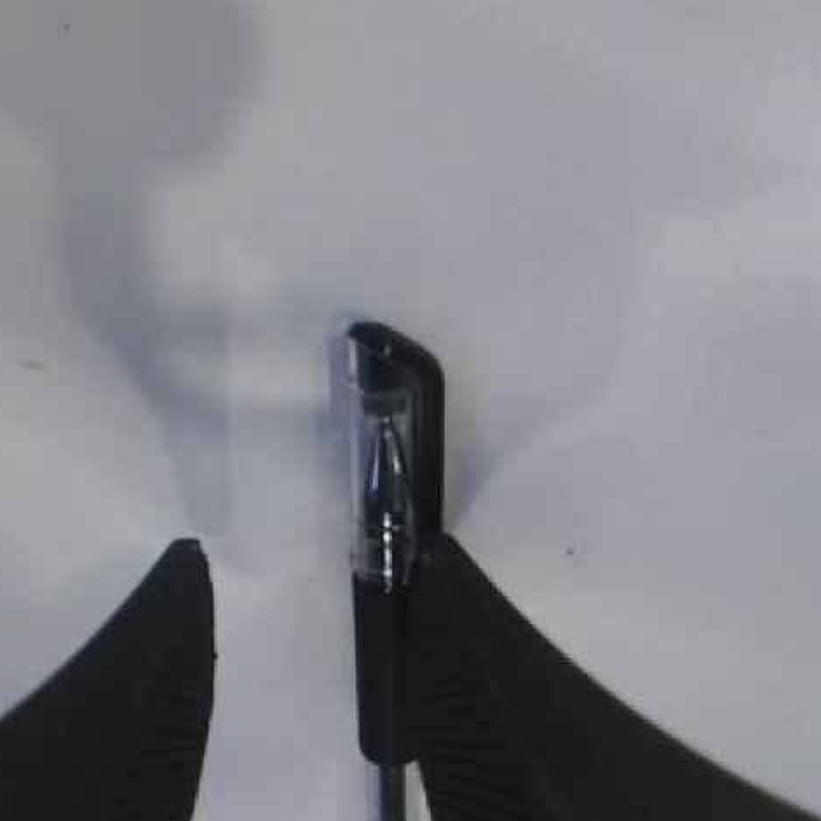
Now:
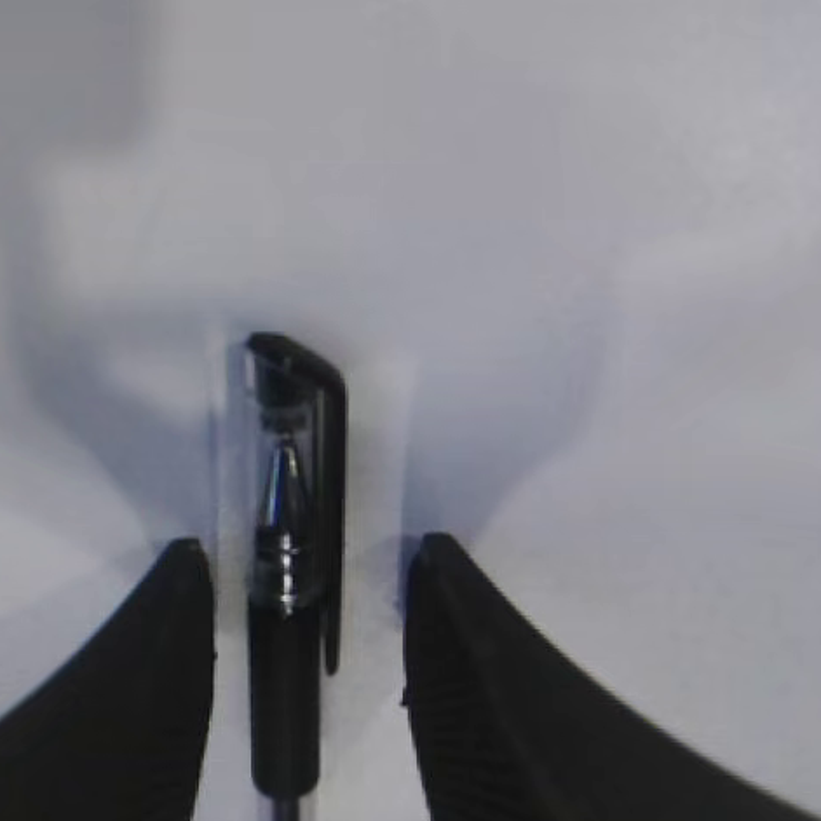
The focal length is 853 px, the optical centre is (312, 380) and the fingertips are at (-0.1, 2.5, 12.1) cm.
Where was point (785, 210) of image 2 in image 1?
out of view
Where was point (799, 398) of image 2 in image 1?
out of view
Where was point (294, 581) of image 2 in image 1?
[393, 557]
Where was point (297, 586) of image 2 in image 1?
[395, 562]
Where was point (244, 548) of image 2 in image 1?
[348, 526]
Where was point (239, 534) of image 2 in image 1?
[343, 513]
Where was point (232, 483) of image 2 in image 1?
[337, 466]
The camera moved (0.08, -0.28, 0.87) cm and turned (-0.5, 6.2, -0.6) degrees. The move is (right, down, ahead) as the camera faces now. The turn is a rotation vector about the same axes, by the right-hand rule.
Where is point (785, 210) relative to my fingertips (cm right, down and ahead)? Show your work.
Same point in image 1: out of view, so can't triangulate
Depth ≈ 10.4 cm
Right of the camera = (x - centre x) * depth / focal length = (785 - 312) * 10.4 / 853 = 5.8 cm
Down from the camera = (y - centre y) * depth / focal length = (210 - 380) * 10.4 / 853 = -2.1 cm
From the fingertips = (right, down, depth) - fingertips = (5.8, -2.1, 10.4) - (-0.1, 2.5, 12.1) = (5.9, -4.6, -1.7) cm
Between the fingers? no
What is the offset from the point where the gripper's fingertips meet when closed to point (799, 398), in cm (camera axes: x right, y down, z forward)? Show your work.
Same point in image 1: out of view, so can't triangulate
Depth ≈ 11.1 cm
Right of the camera = (x - centre x) * depth / focal length = (799 - 312) * 11.1 / 853 = 6.3 cm
Down from the camera = (y - centre y) * depth / focal length = (398 - 380) * 11.1 / 853 = 0.2 cm
From the fingertips = (right, down, depth) - fingertips = (6.3, 0.2, 11.1) - (-0.1, 2.5, 12.1) = (6.4, -2.3, -1.0) cm
Between the fingers? no
